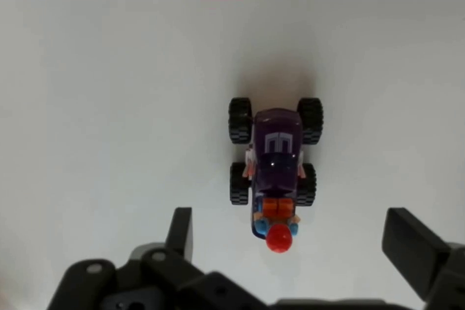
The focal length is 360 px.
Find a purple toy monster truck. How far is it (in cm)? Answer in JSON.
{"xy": [275, 132], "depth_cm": 19.0}
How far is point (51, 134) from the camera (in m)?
0.241
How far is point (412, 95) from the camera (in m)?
0.220
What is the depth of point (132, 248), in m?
0.270
